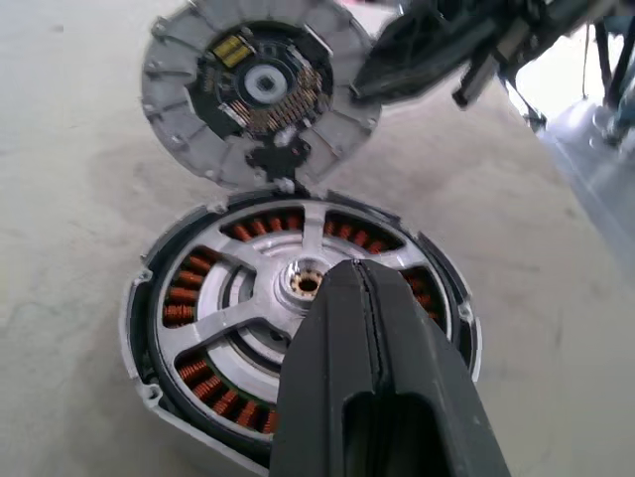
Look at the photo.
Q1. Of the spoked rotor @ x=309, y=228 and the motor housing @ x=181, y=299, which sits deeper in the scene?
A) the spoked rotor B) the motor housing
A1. A

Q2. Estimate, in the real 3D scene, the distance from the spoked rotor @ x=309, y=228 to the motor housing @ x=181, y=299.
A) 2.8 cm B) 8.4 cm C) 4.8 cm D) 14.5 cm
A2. C

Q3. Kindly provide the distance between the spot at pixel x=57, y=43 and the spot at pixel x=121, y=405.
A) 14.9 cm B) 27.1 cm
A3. B

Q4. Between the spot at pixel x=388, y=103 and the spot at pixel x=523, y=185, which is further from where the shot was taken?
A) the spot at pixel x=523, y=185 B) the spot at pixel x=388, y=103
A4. A

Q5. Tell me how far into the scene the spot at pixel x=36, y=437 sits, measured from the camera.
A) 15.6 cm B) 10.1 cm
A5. B

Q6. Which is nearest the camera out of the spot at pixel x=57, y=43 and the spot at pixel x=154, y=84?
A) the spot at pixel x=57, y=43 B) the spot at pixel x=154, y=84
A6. B

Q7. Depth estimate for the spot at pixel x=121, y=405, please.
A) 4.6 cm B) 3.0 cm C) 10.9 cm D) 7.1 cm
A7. C

